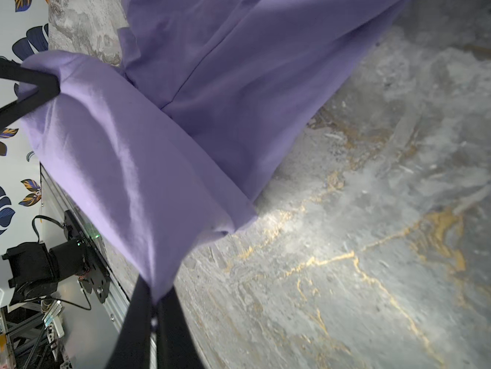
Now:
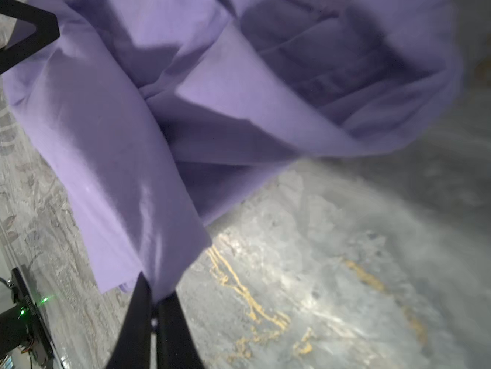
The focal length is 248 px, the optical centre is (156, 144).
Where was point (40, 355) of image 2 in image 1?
[96, 280]
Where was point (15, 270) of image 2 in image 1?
[68, 211]
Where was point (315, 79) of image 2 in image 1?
out of view
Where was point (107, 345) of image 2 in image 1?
hidden
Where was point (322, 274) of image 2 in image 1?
[425, 75]
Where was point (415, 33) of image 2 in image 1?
out of view
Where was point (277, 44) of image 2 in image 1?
out of view
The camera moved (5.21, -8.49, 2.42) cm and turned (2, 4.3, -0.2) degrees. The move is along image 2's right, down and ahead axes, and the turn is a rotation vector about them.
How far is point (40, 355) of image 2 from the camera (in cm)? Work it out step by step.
In image 1: (96, 280)
Lens distortion: small, but non-square pixels can throw off triangulation
Depth ~ 43.8 cm
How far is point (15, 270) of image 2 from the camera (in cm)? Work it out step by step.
In image 1: (68, 211)
Lens distortion: small, but non-square pixels can throw off triangulation
Depth ~ 52.6 cm
